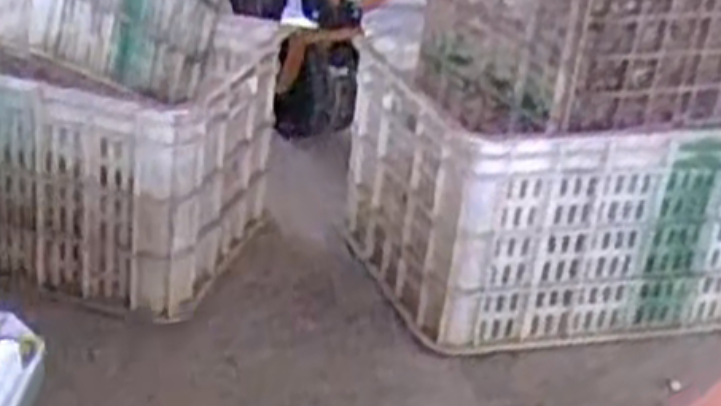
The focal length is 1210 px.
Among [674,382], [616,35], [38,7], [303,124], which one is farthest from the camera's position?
[303,124]

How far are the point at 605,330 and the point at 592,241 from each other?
0.134 meters

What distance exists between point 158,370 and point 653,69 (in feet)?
2.113

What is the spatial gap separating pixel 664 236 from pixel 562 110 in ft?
0.785

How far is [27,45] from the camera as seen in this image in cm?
115.7

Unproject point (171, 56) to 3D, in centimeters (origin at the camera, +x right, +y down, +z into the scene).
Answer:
(-22.5, -17.4, 142.5)

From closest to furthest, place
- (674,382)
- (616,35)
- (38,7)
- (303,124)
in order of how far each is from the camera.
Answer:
(38,7), (616,35), (674,382), (303,124)

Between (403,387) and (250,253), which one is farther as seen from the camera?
(250,253)

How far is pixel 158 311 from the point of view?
154.5cm

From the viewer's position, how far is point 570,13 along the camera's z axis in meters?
1.296

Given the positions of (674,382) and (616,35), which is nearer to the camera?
(616,35)

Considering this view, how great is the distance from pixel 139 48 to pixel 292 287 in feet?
1.370

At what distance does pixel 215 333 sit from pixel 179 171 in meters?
0.199

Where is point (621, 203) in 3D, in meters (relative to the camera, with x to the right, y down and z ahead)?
(0.301, 0.000, 1.426)

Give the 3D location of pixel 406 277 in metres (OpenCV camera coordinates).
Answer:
(0.057, 0.094, 1.523)

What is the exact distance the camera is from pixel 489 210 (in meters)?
1.356

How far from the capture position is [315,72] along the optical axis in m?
1.844

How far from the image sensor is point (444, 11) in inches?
58.94

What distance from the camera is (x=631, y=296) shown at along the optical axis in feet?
4.917

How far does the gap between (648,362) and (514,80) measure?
1.285 feet

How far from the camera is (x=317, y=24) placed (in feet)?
6.280

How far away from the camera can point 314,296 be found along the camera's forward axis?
163.1 cm

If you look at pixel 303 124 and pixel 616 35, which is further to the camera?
pixel 303 124
